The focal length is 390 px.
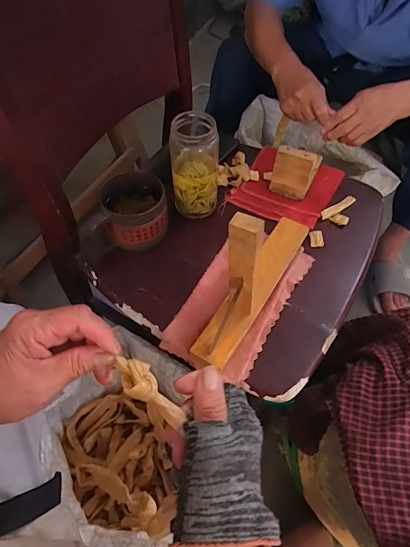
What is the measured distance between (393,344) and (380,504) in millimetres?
222

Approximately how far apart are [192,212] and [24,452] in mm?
402

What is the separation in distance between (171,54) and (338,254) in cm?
41.5

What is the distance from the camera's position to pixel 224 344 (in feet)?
1.56

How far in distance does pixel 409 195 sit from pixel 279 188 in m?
0.41

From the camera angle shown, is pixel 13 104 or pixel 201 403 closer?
pixel 201 403

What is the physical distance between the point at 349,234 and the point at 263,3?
58.2cm

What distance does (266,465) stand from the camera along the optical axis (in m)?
0.84

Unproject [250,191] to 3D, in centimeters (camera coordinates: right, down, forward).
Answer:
(7.8, -14.1, 66.7)

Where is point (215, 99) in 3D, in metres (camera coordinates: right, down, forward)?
(0.025, -0.429, 0.955)

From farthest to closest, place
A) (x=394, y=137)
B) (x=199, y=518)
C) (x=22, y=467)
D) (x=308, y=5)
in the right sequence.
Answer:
(x=394, y=137) > (x=308, y=5) > (x=22, y=467) > (x=199, y=518)

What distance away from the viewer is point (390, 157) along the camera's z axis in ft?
4.57

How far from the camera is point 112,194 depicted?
587 mm

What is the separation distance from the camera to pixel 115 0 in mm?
493

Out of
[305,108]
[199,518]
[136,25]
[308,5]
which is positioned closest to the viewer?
[199,518]

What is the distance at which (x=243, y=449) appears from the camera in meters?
0.25

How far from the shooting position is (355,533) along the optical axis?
0.61 metres

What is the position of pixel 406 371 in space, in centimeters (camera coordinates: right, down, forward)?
(27.8, 13.5, 53.1)

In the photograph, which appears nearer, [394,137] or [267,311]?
[267,311]

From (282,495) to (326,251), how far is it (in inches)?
20.74

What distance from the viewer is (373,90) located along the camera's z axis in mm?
699

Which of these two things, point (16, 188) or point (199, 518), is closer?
point (199, 518)

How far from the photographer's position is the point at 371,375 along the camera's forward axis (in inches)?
21.43
